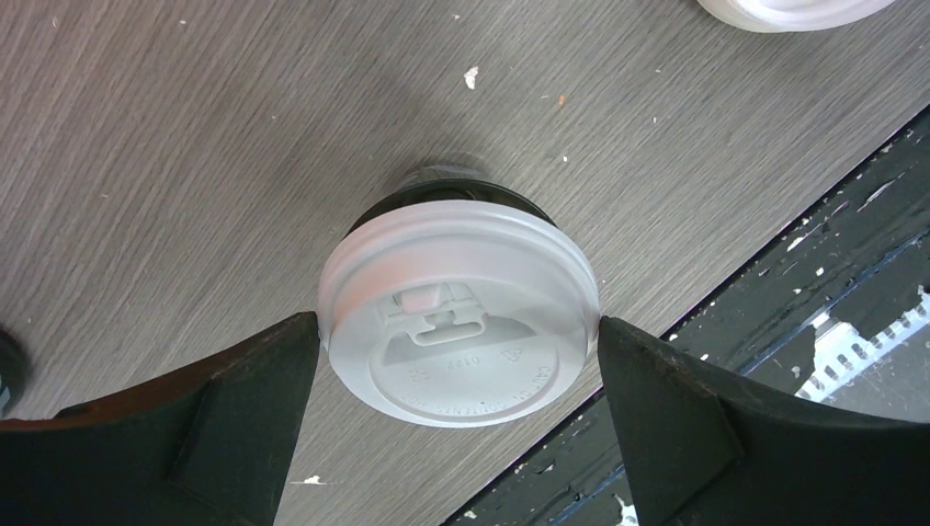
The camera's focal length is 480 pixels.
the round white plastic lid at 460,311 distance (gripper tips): 21 millimeters
